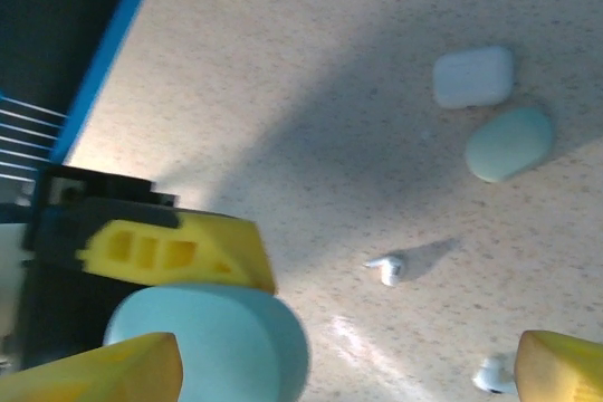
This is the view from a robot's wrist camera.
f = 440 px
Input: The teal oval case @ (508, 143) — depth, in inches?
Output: 11.7 inches.
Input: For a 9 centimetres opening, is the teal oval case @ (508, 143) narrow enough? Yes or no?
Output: Yes.
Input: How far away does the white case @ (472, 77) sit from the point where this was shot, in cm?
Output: 32.2 centimetres.
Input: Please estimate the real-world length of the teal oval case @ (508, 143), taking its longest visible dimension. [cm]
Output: 6.0 centimetres.
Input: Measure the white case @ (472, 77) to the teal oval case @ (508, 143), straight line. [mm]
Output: 60 millimetres.
